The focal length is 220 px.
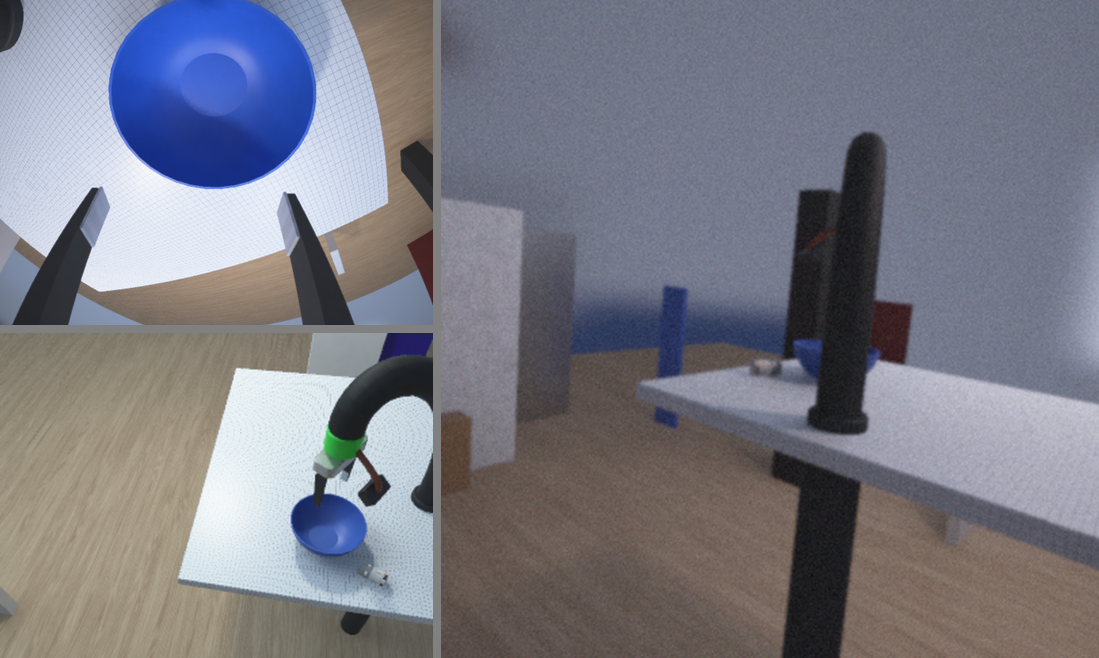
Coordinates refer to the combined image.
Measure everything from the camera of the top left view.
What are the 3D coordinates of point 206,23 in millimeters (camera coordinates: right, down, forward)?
(-9, -130, 181)

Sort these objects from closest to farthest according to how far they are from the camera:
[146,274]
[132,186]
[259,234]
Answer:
[132,186], [259,234], [146,274]

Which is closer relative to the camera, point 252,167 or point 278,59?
point 278,59

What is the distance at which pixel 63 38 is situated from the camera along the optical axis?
20.0cm

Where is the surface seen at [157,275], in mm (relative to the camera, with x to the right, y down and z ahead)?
(-152, 290, 505)

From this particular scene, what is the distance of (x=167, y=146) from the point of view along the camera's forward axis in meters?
0.24

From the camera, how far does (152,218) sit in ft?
1.22

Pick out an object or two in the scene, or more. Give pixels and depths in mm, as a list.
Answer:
- bowl (212,91): 240 mm

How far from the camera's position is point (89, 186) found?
0.34 metres

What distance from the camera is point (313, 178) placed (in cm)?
30.9

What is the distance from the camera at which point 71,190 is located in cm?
34.5

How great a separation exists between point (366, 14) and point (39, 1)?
4.433 feet

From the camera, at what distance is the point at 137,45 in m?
0.17

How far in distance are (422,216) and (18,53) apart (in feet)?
10.20

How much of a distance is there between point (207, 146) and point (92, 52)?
183 mm

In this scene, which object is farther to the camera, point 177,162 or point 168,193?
point 168,193

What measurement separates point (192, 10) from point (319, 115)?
0.19 meters

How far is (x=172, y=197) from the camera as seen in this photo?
0.34 meters
